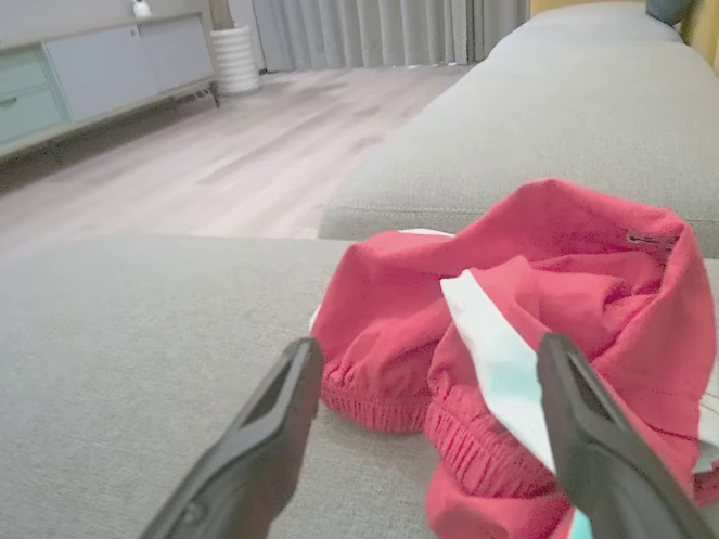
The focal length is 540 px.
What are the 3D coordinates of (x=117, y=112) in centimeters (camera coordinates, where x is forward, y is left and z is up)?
(257.0, 106.8, 69.6)

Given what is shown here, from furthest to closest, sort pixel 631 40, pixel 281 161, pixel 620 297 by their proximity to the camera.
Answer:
pixel 281 161, pixel 631 40, pixel 620 297

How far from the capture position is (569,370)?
9.2 cm

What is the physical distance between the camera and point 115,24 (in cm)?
252.7

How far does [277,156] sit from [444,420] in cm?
202.4

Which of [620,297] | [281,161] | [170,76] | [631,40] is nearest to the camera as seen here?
[620,297]

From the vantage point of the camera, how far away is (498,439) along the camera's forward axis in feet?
0.529

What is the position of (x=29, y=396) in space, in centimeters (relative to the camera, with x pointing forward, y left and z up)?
(32.2, 18.8, -7.3)

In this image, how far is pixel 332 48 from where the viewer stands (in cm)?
389.7

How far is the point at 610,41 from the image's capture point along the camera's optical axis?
1.309m

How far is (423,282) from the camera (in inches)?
9.12

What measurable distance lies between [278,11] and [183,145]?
1938mm

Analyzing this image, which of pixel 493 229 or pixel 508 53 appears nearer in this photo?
pixel 493 229

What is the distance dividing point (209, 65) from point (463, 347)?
3.218 m

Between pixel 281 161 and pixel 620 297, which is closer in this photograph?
pixel 620 297

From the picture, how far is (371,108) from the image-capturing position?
2.655m

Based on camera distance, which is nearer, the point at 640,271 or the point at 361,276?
the point at 640,271

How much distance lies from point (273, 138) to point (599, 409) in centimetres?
239.9

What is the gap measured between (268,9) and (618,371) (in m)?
4.274

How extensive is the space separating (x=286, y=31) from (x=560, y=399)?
4271mm

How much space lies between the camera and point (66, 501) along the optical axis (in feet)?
0.804

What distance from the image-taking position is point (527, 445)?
143mm

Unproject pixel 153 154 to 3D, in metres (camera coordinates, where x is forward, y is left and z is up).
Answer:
(2.432, 0.868, 0.484)
